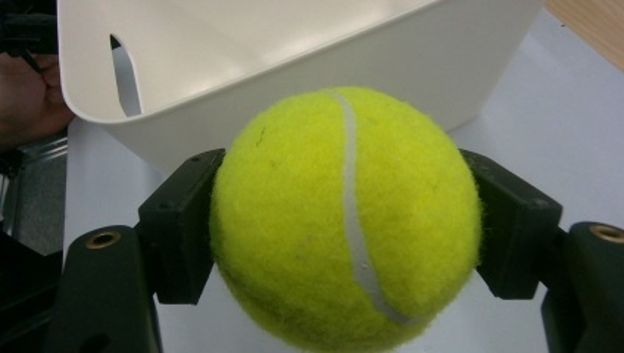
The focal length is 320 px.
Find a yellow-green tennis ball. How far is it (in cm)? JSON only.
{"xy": [345, 225], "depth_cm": 6.4}
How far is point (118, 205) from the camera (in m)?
0.282
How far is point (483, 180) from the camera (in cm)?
8.4
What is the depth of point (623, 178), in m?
0.226
